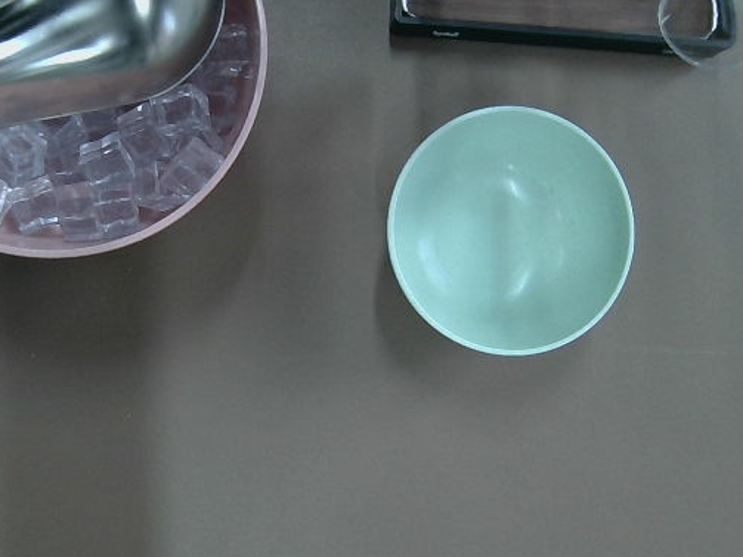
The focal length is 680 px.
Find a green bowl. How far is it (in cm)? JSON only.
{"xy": [511, 220], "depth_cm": 41.8}
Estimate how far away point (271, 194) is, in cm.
41.8
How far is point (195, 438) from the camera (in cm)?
41.0
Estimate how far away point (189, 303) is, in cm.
41.3
